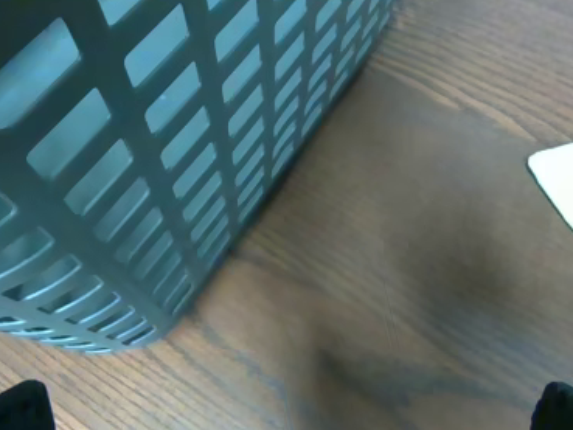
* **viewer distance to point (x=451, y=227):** 34.1 centimetres
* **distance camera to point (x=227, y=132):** 21.4 centimetres
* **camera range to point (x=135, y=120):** 15.3 centimetres
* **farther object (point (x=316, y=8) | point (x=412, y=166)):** Point (x=412, y=166)
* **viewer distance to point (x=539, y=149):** 36.7 centimetres
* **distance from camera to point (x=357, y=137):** 37.9 centimetres
